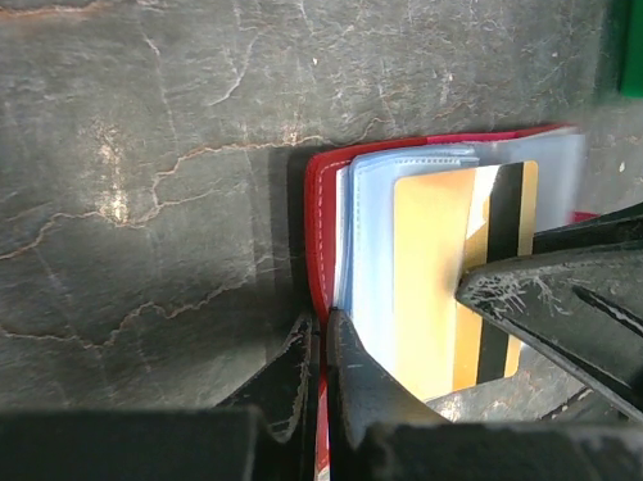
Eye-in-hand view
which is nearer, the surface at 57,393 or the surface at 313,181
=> The surface at 57,393.
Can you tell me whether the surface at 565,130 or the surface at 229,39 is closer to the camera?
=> The surface at 229,39.
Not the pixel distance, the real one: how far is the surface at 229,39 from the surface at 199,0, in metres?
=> Approx. 0.010 metres.
